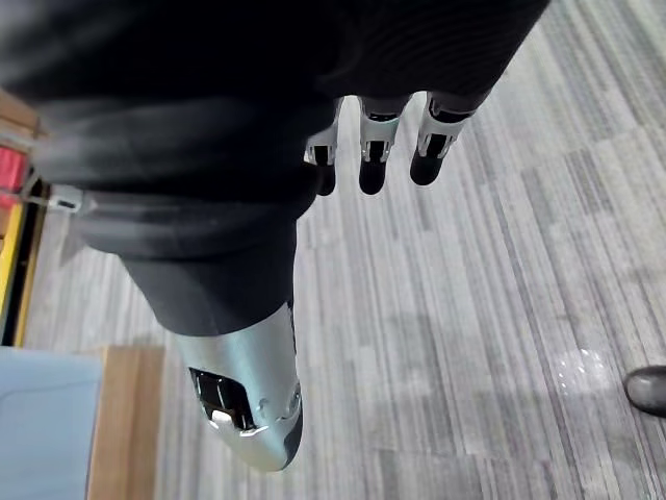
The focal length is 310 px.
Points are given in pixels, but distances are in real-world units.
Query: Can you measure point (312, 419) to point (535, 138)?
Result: Somewhere around 77.3 cm.
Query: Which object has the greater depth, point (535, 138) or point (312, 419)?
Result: Probably point (312, 419).
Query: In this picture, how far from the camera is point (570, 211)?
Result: Around 56.4 cm.
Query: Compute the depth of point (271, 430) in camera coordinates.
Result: Its depth is about 8.1 cm.
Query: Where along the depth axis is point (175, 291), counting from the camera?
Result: The camera is 6.2 cm from point (175, 291).
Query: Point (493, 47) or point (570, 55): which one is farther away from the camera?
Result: It would be point (570, 55).
